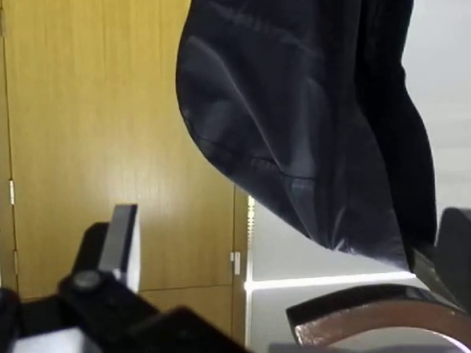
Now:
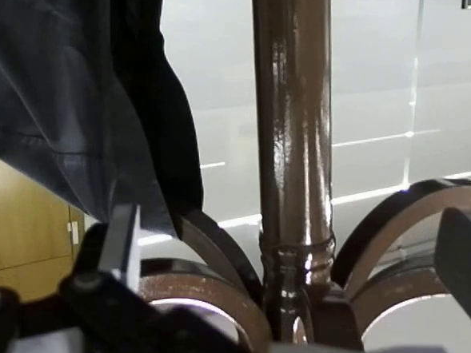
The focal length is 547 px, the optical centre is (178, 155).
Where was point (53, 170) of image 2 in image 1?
[278, 192]
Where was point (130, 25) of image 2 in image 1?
[370, 58]
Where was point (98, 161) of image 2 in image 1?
[327, 187]
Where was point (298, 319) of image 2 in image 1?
out of view
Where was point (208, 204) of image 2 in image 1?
hidden
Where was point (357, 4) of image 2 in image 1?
out of view
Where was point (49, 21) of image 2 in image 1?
[293, 53]
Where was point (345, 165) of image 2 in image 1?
out of view
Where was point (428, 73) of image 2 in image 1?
out of view
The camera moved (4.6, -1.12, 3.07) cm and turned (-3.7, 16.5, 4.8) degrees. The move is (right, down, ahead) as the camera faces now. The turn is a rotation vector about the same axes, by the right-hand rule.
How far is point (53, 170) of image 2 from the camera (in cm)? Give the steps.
Match in image 1: (278, 192)
Lens distortion: small
Without the rotation = (278, 192) rotated by (3.7, -16.5, -4.8) degrees = (120, 154)
Disparity in x = 120 - 53 = 67 px
Pixels from centre = 120 - 178 = -58 px
Depth = (focal length * move right - pixels from centre * move ahead) / disparity = (547 * 4.6 - (-58) * 3.07) / 67 = (2516.2 - (-178.06)) / 67 = 2694.26 / 67 = 40.2 cm
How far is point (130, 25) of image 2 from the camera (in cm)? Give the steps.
Match in image 1: (370, 58)
Lens distortion: small
Without the rotation = (370, 58) rotated by (3.7, -16.5, -4.8) degrees = (197, 18)
Disparity in x = 197 - 130 = 67 px
Pixels from centre = 197 - 178 = 19 px
Depth = (focal length * move right - pixels from centre * move ahead) / disparity = (547 * 4.6 - 19 * 3.07) / 67 = (2516.2 - 58.33) / 67 = 2457.87 / 67 = 36.7 cm
